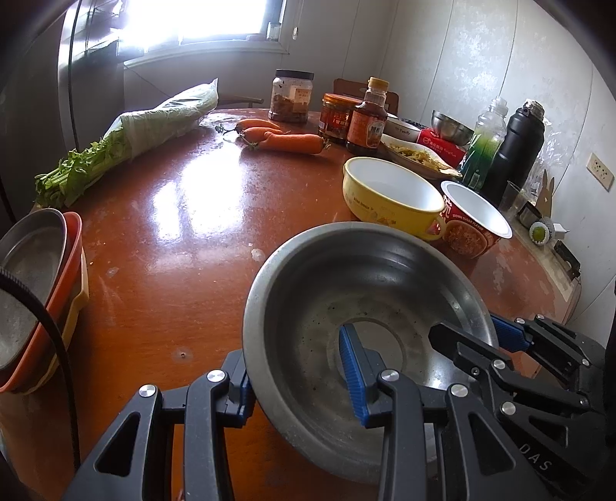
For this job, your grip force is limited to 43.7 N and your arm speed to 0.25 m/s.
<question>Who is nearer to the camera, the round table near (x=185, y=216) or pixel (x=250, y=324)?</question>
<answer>Pixel (x=250, y=324)</answer>
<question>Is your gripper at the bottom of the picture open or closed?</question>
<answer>Open, with its jaws apart</answer>
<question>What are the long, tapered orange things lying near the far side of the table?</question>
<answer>Carrots</answer>
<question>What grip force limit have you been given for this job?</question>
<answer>My grip force limit is 43.7 N.</answer>
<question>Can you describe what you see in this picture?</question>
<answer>A large metal bowl sits by black gripper jaws on a shiny reddish-brown table, with other bowls, jars, bottles and vegetables around it and a bright window behind.</answer>
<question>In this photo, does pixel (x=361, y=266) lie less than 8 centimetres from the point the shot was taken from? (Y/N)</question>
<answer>N</answer>
